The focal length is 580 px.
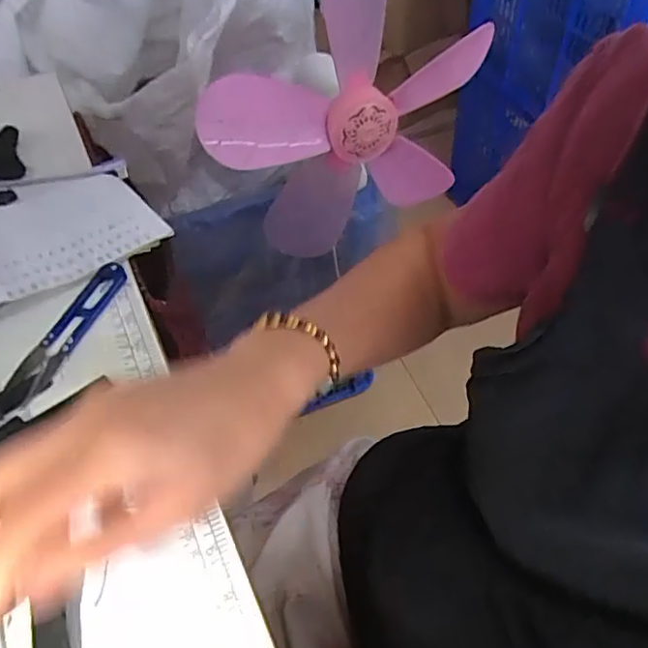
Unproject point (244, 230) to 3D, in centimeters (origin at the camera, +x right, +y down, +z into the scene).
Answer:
(-10.3, -12.2, 76.7)

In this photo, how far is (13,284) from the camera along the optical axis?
428 mm

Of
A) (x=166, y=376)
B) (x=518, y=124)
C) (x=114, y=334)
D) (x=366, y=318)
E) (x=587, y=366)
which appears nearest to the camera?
(x=587, y=366)

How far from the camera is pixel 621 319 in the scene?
203mm

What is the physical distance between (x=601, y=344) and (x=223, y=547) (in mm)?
219

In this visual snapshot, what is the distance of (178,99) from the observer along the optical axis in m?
0.536

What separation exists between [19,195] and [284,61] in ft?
1.143

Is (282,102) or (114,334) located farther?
(282,102)

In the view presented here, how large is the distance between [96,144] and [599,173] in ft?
1.777

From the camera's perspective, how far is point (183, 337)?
521 mm

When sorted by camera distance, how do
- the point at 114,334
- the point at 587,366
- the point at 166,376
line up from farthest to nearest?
the point at 114,334, the point at 166,376, the point at 587,366

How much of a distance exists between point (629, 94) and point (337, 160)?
0.359 metres

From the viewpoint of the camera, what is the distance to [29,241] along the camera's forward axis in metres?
0.457

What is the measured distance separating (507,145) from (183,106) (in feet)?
3.357

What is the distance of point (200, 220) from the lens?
74.1 cm

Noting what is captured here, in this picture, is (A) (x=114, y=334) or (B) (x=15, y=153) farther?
(B) (x=15, y=153)

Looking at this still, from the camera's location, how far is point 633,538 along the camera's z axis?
0.202 m

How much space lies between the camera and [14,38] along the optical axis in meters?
0.794

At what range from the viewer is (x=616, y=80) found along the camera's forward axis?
8.59 inches

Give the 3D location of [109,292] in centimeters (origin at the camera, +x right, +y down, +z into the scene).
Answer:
(-15.6, -2.3, 43.8)

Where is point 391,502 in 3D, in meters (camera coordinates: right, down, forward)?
(0.052, 0.137, 0.455)

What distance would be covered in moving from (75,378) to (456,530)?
0.868 ft

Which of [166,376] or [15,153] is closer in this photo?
[166,376]
